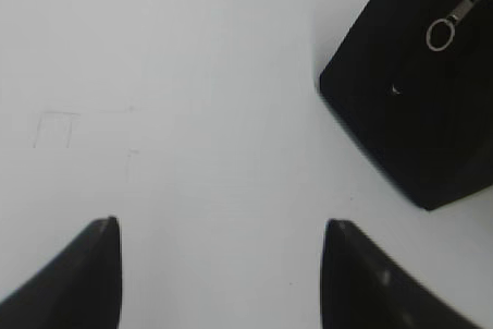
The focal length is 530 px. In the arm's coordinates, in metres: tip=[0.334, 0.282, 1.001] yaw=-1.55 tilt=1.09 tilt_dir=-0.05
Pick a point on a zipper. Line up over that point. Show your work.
Zipper: at (451, 24)
Going straight down, the gripper lands: below the picture
Gap right in the picture ~ 0.155 m
Gap up in the picture ~ 0.210 m
Picture right, in the arm's axes = (cos(yaw), sin(yaw)) = (cos(-1.55), sin(-1.55)) = (0.021, -1.000)
Picture up, in the arm's axes = (-sin(yaw), cos(yaw)) = (1.000, 0.021)
Move = gap right * picture right + gap up * picture up = 0.155 * (0.021, -1.000) + 0.210 * (1.000, 0.021) = (0.213, -0.151) m
Target = tip + move = (0.334, 0.282) + (0.213, -0.151) = (0.547, 0.131) m
Distance to move = sqrt(0.213**2 + (-0.151)**2) = 0.261 m
Lined up before moving (within 0.02 m)? 0.261 >= 0.02, so no
